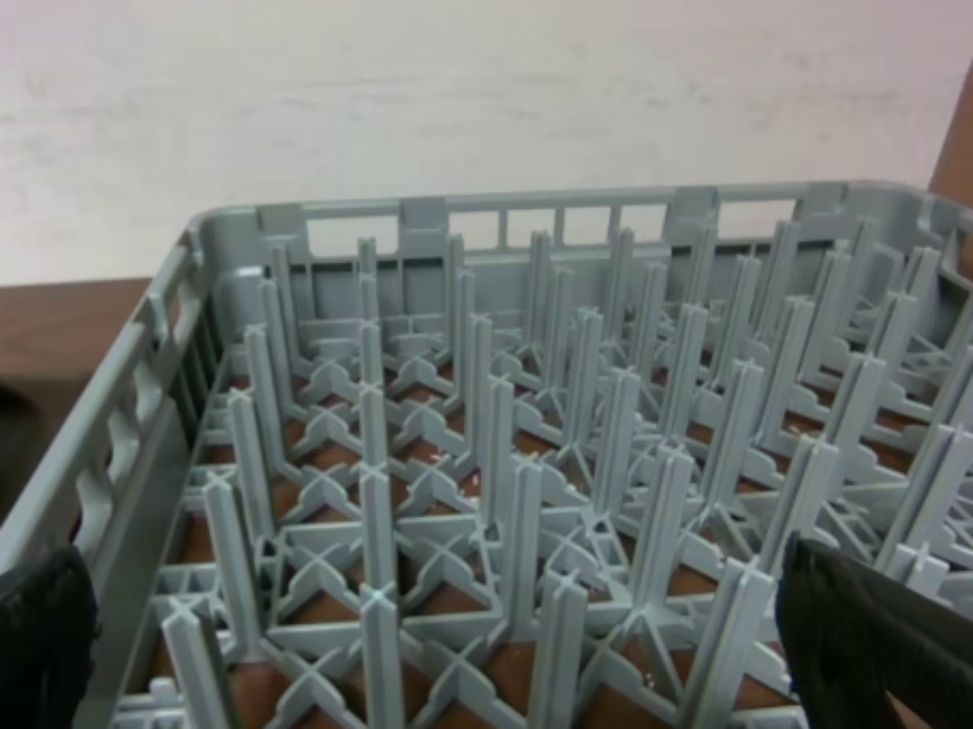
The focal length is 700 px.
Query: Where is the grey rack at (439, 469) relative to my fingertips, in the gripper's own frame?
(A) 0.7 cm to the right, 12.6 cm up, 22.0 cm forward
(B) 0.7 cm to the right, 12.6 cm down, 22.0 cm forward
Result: (B)
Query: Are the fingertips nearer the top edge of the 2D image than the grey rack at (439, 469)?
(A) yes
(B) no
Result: (B)
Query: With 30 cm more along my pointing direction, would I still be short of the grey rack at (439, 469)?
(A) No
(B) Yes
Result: (A)
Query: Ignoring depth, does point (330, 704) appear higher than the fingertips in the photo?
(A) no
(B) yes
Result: (A)
